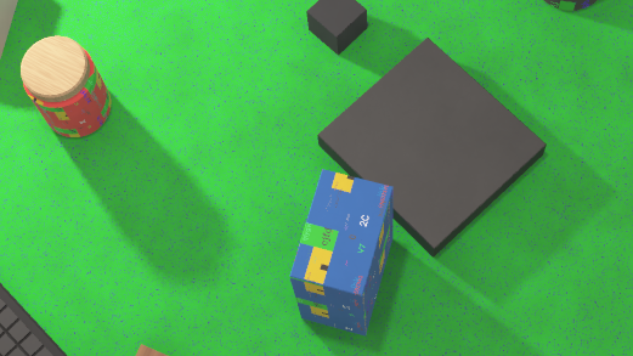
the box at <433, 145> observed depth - 1.22 metres
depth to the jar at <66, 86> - 1.19 metres
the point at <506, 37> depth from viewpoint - 1.29 metres
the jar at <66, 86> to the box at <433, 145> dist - 0.36 metres
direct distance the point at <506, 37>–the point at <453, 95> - 0.10 metres
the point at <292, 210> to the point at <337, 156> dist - 0.07 metres
